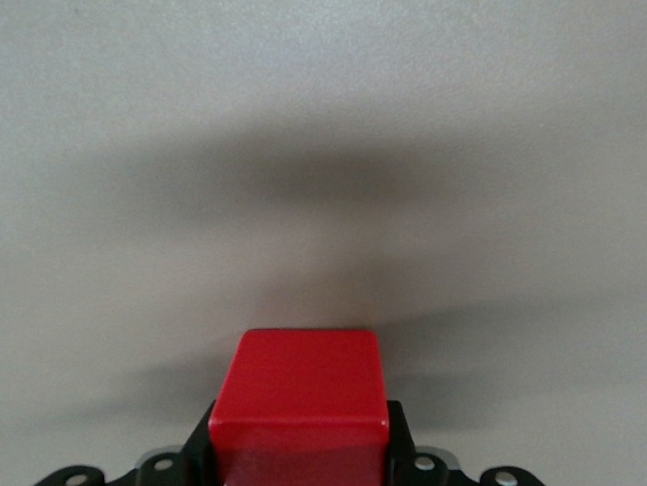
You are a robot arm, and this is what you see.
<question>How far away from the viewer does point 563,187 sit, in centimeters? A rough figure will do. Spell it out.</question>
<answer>Fifteen centimetres</answer>
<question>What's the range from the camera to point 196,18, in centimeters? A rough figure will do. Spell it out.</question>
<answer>Thirteen centimetres</answer>
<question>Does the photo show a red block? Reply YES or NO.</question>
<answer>YES</answer>
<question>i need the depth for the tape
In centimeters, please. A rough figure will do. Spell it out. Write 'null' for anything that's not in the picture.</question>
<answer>null</answer>
